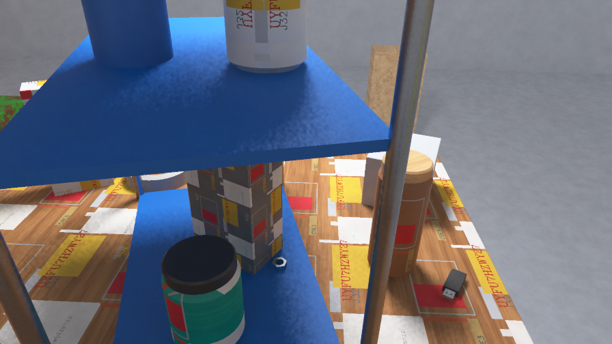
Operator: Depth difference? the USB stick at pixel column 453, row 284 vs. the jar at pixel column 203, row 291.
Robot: 13.3 centimeters.
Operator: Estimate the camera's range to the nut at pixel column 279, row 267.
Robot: 49.8 centimeters.
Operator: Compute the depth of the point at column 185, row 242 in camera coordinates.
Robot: 39.5 centimeters.
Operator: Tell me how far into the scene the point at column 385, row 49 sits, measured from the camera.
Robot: 215.0 centimeters.
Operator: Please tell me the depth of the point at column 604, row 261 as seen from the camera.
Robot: 159.7 centimeters.
